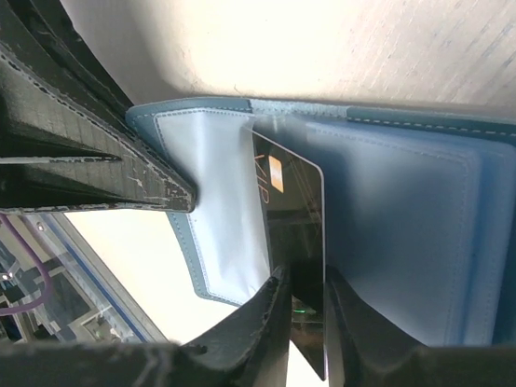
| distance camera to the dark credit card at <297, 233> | 141 mm |
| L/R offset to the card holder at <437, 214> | right: 38 mm |
